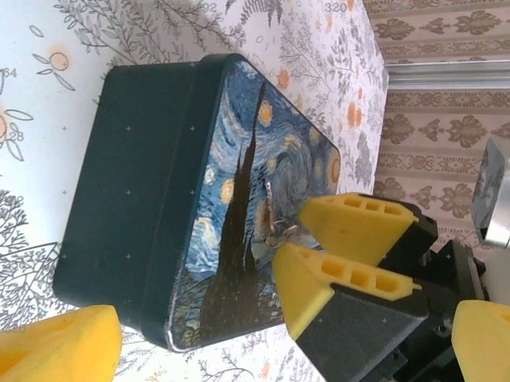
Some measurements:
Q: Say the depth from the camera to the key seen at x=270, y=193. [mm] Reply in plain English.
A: The camera is 207 mm from the key seen at x=270, y=193.
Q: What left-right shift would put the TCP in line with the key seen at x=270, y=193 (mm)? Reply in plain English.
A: About 7 mm to the left.
